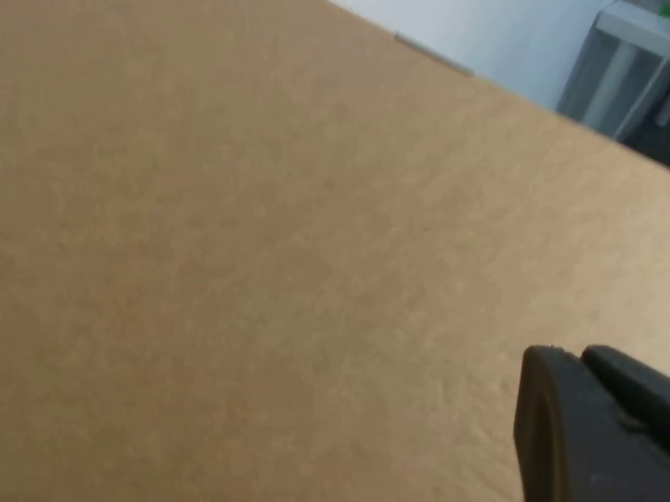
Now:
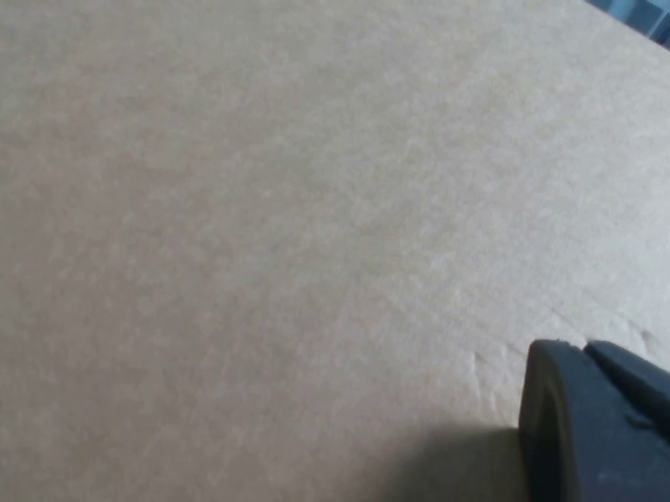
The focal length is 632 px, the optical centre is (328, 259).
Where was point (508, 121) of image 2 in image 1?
[468, 208]
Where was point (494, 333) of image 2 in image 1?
[456, 366]
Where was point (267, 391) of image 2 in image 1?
[295, 414]
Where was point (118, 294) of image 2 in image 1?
[193, 354]
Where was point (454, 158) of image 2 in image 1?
[427, 240]
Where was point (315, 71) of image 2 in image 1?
[321, 184]
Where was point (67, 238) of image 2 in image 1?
[157, 319]
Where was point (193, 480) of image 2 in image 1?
[249, 472]
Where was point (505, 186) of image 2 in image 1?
[465, 258]
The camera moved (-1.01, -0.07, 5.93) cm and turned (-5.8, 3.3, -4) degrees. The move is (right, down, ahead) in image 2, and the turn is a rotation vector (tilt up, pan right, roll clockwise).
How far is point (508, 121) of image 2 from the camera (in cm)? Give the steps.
Match in image 1: (468, 208)
Lens distortion: small
With the camera's turn undone = (468, 208) rotated by (5.8, -3.3, 4) degrees = (437, 153)
Shift in x = 437 - 508 = -71 px
Pixels from centre = 437 - 328 = 109 px
Depth = (focal length * move right - pixels from centre * move ahead) / shift = (632 * (-1.01) - 109 * 5.93) / (-71) = (-638.32 - 646.37) / (-71) = -1284.69 / (-71) = 18.1 cm
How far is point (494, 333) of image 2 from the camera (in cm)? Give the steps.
Match in image 1: (456, 366)
Lens distortion: small
With the camera's turn undone = (456, 366) rotated by (5.8, -3.3, 4) degrees = (412, 308)
Shift in x = 412 - 494 = -82 px
Pixels from centre = 412 - 328 = 84 px
Depth = (focal length * move right - pixels from centre * move ahead) / shift = (632 * (-1.01) - 84 * 5.93) / (-82) = (-638.32 - 498.12) / (-82) = -1136.44 / (-82) = 13.9 cm
